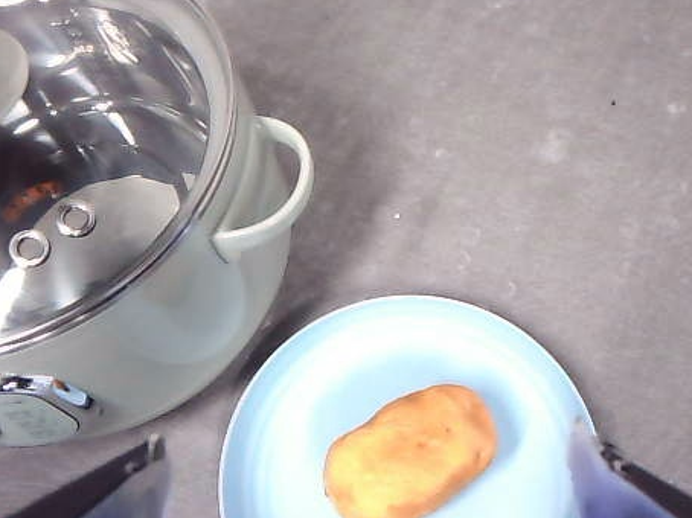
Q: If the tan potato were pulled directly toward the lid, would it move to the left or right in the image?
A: left
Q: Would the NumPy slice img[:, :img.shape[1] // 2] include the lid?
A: yes
